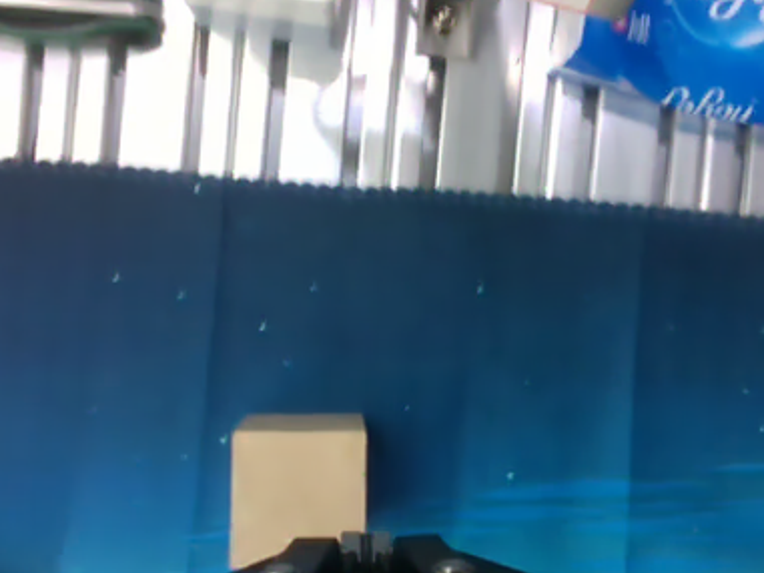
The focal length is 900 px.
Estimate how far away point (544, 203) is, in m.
0.461
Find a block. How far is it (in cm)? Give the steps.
Pixel: (301, 485)
Edges: (231, 490), (365, 490)
Apparent size = 365 - 231 = 134 px
Physical size ≈ 5.9 cm
Distance from the camera = focal length * physical size / apparent size = 900 * 5.9 / 134 = 39.6 cm
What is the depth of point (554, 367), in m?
0.461
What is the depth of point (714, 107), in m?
0.441
